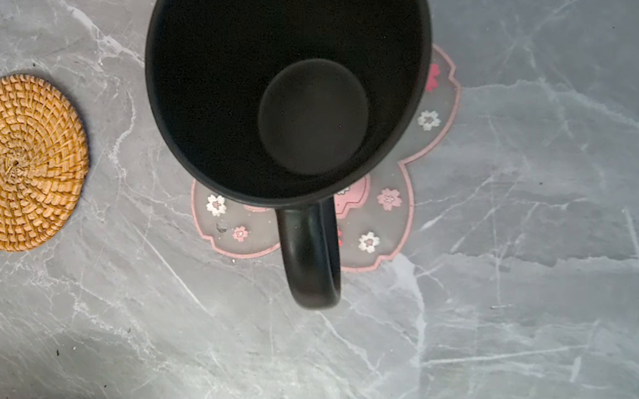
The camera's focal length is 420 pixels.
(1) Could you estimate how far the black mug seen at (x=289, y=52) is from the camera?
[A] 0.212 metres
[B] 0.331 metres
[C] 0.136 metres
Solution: A
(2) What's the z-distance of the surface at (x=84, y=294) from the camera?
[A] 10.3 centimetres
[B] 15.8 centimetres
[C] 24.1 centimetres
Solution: C
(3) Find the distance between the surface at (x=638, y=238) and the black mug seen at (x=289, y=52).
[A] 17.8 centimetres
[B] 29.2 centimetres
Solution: A
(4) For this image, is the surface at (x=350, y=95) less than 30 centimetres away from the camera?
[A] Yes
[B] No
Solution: A
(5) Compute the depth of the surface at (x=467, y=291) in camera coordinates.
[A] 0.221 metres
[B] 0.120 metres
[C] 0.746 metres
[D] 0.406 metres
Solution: A
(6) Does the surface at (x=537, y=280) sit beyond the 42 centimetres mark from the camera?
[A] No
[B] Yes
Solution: A
